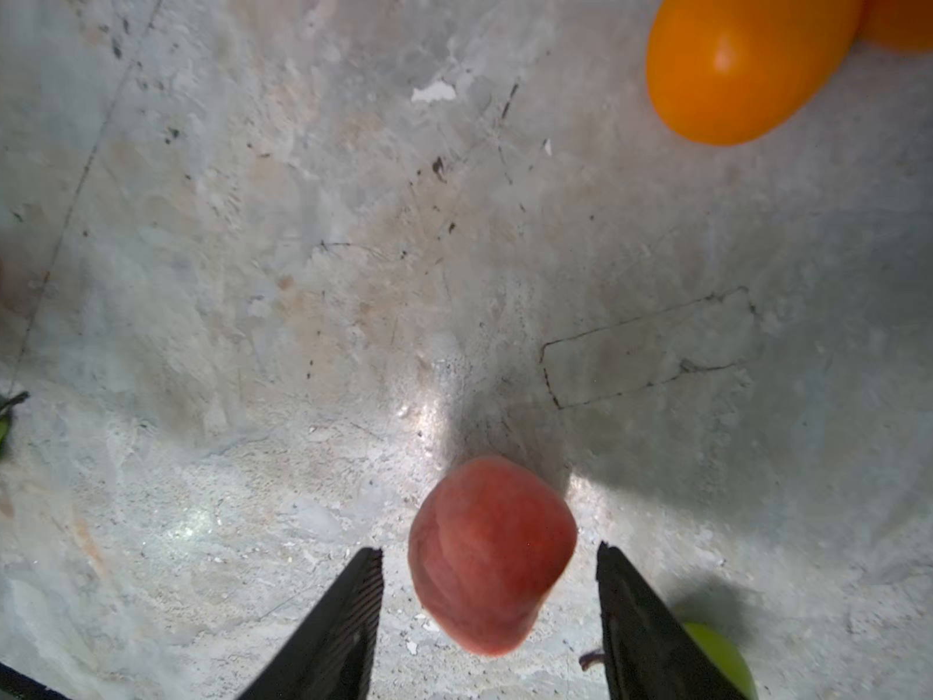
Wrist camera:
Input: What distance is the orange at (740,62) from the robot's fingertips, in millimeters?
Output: ~108 millimeters
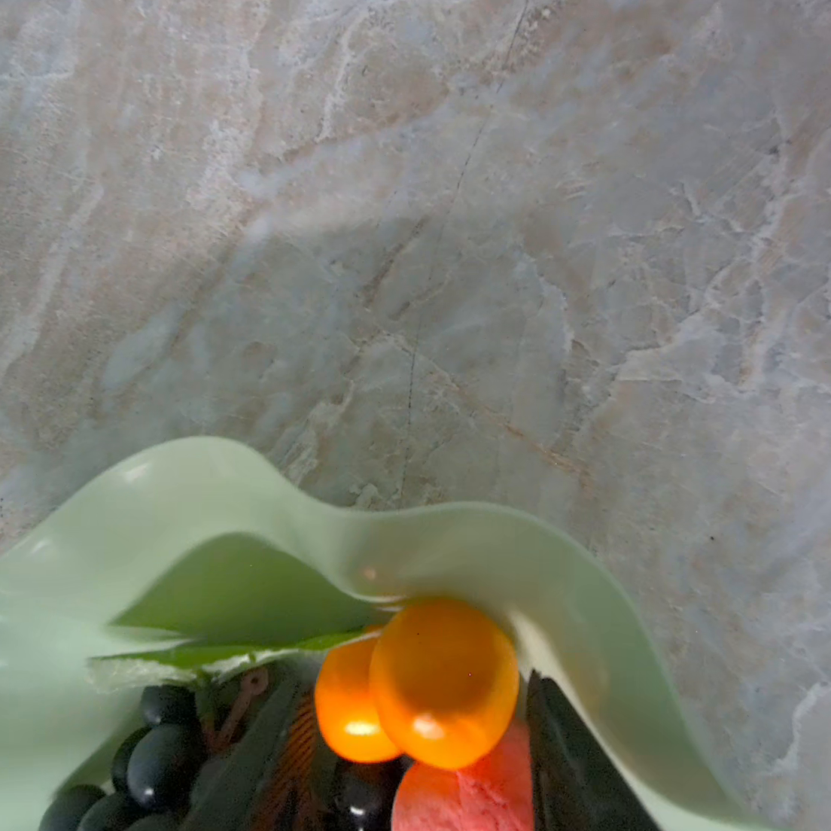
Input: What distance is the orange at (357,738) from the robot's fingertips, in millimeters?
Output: ~42 millimeters
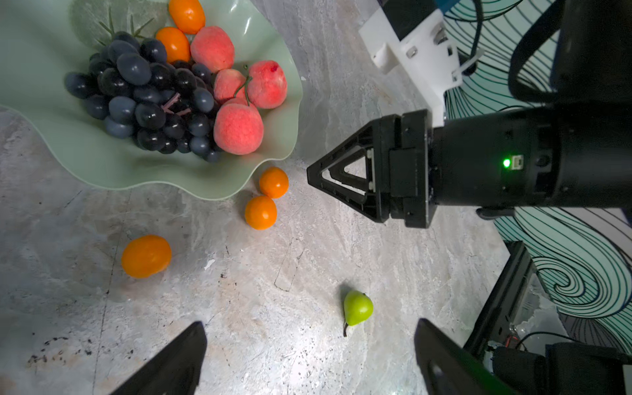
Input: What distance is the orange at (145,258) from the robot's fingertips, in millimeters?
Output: ~145 millimeters
